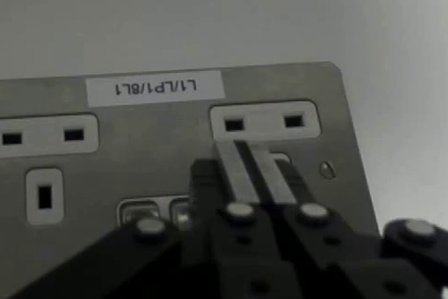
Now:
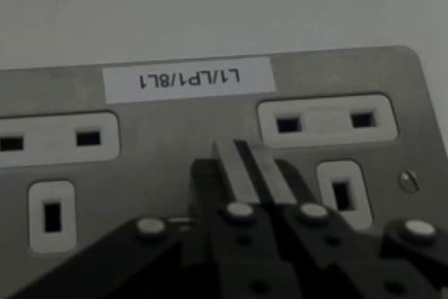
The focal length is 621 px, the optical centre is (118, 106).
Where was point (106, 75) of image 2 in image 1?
[88, 85]
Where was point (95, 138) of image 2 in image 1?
[79, 135]
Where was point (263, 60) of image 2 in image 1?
[215, 73]
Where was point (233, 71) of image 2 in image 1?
[191, 81]
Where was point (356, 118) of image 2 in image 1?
[288, 120]
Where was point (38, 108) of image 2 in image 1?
[34, 111]
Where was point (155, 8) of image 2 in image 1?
[129, 29]
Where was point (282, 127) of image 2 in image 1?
[229, 127]
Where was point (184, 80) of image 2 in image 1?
[151, 88]
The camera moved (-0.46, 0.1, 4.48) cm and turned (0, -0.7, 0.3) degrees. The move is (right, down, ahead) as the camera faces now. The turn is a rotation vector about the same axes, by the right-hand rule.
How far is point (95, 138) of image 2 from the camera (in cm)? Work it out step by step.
Match in image 1: (79, 135)
Lens distortion: small
With the camera's turn undone = (79, 135) rotated by (0, 0.7, -0.3) degrees = (87, 135)
Shift in x = 87 − 95 = -8 px, too small to triangulate
Estimated depth ≈ 18.0 cm
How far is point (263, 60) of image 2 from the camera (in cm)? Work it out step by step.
Match in image 1: (215, 73)
Lens distortion: small
With the camera's turn undone = (215, 73) rotated by (0, 0.7, -0.3) degrees = (223, 72)
Shift in x = 223 − 263 = -40 px
Pixels from centre = 223 − 118 = 105 px
Depth = (focal length × move right − pixels from centre × move ahead) / shift = (621 × (-0.46) − 105 × 4.48) / (-40) = (-285.66 − 470.4) / (-40) = -756.06 / (-40) = 18.9 cm
